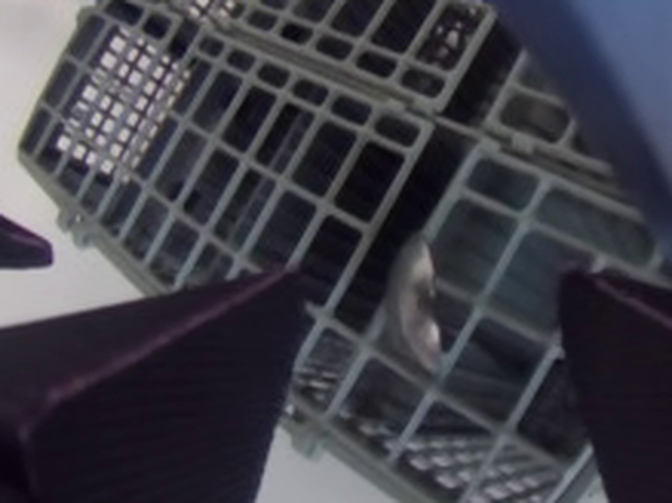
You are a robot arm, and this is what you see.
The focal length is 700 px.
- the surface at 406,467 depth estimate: 0.135 meters
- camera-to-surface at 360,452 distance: 0.139 meters
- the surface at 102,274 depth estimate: 0.376 meters
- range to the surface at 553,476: 0.120 meters
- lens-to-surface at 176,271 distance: 0.183 meters
